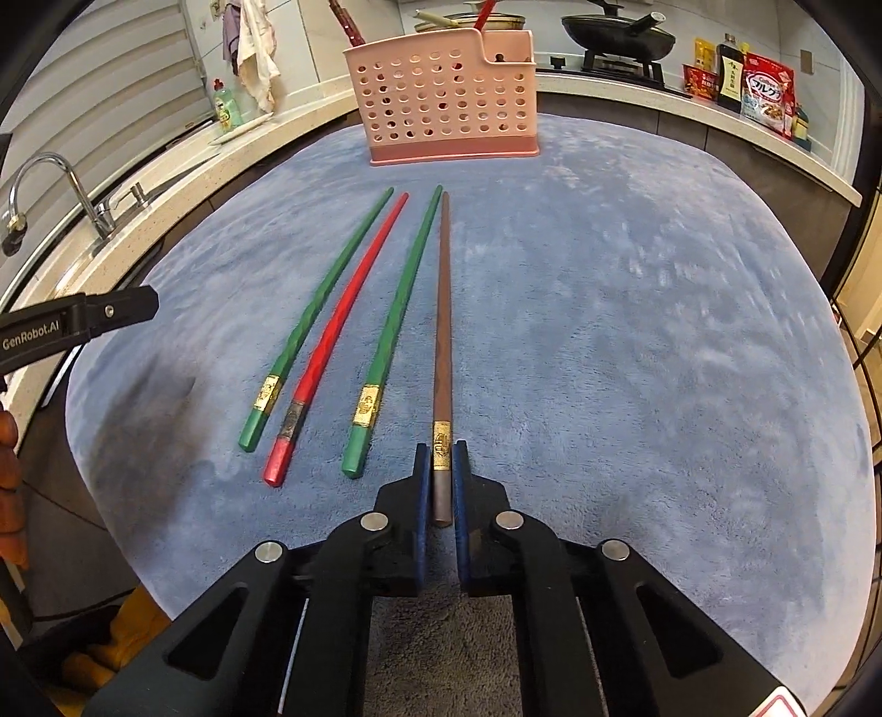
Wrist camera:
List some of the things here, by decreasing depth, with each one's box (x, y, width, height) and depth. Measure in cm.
- green chopstick: [341, 185, 102, 293], 12.8 cm
- red chopstick: [262, 192, 147, 295], 12.6 cm

